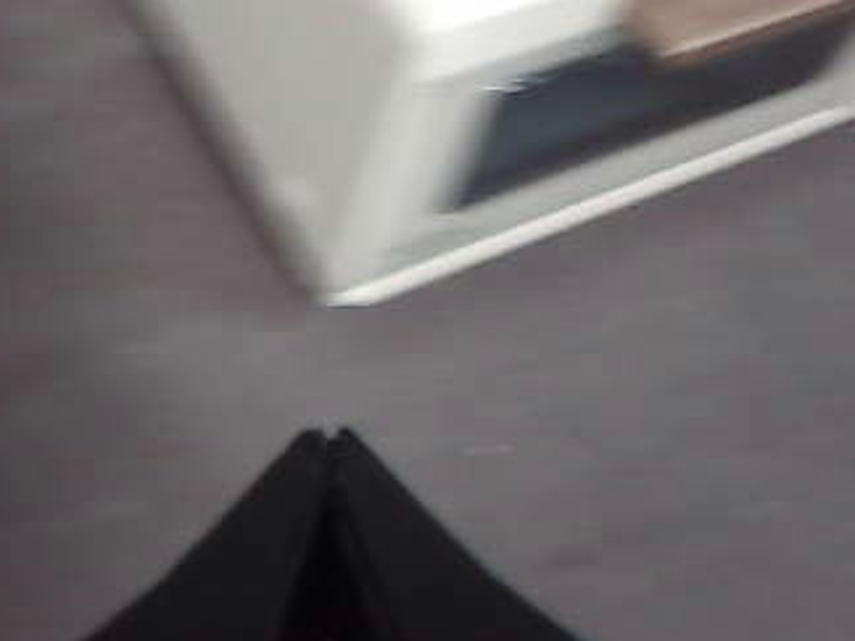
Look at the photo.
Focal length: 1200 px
Prompt: Which direction, left or right, aligns the end effector with the tan handle located at (737, 9)?
Response: right

Prompt: How far in front of the tool tip does the tan handle located at (737, 9) sit along the tool axis, ignoring sideways offset (meters)? No need to be exact. Just the number.
Response: 0.30

